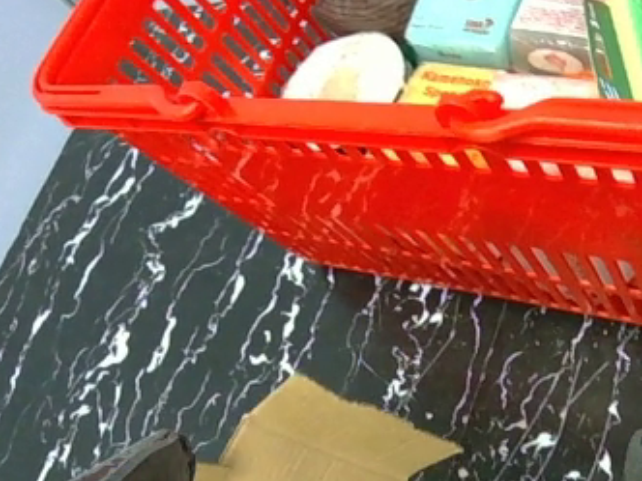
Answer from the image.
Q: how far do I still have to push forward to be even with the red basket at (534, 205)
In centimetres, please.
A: Approximately 19.5 cm
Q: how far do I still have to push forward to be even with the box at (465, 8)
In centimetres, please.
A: Approximately 40.2 cm
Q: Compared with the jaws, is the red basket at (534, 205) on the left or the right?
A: Right
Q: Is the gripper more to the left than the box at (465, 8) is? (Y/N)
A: Y
